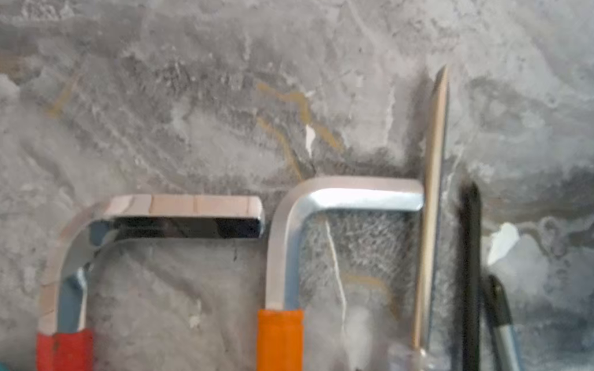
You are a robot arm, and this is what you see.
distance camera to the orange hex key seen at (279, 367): 8.7 cm.
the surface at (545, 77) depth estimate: 12.6 cm.
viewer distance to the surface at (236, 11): 11.2 cm.
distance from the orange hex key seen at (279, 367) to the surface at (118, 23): 9.1 cm.
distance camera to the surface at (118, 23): 10.6 cm.
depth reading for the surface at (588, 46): 13.0 cm.
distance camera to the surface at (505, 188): 11.7 cm.
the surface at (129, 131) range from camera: 10.1 cm.
